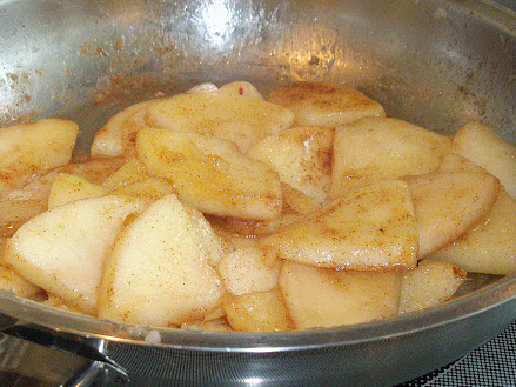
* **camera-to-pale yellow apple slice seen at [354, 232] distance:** 329 mm
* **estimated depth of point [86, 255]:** 326 mm
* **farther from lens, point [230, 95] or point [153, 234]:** Point [230, 95]
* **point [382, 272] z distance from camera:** 324 mm
